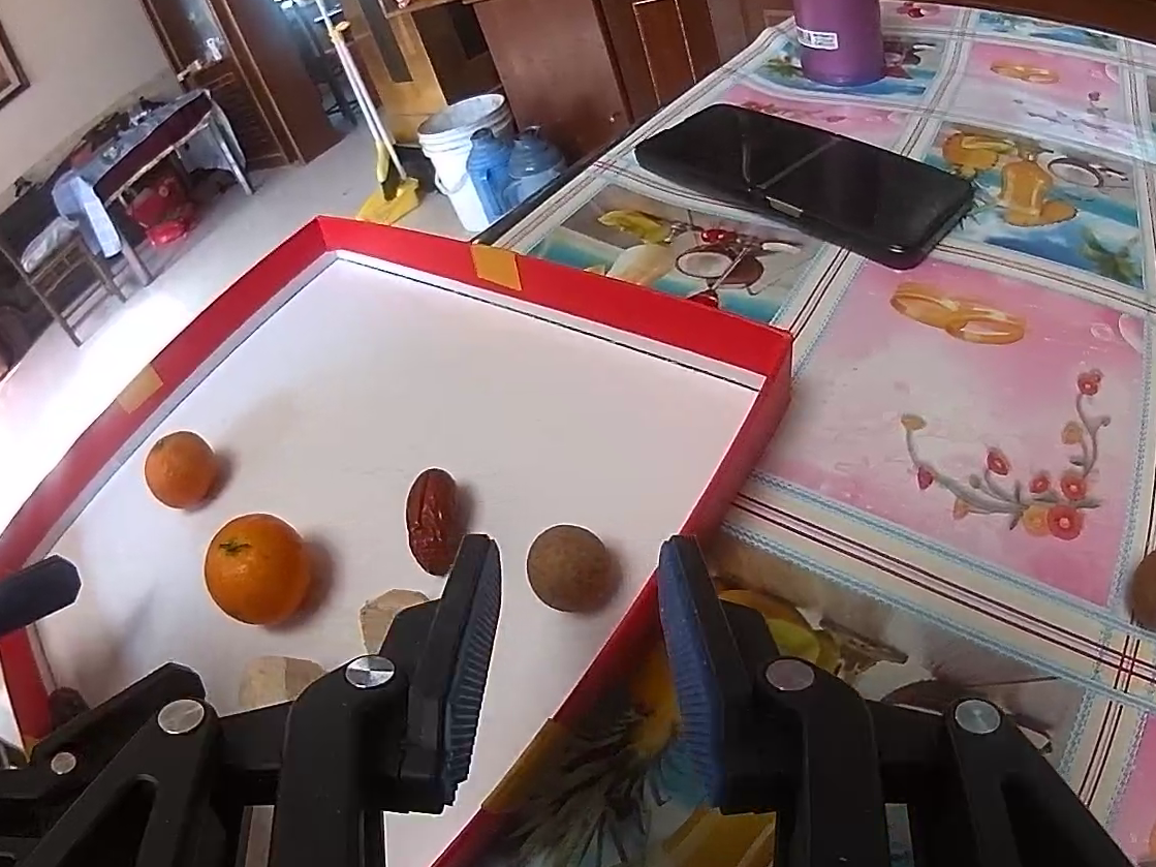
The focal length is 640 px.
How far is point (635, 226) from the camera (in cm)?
30.1
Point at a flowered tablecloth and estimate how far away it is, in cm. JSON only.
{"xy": [1040, 361], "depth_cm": 17.9}
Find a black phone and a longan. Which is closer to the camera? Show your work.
Black phone: pixel (803, 182), depth ~ 27.2 cm
Longan: pixel (567, 567), depth ~ 15.7 cm
Compare the depths: 15.7 < 27.2
Closer: longan
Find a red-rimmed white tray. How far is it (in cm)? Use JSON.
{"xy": [741, 444], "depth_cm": 16.2}
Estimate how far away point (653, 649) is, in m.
0.157
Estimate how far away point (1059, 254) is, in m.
0.209
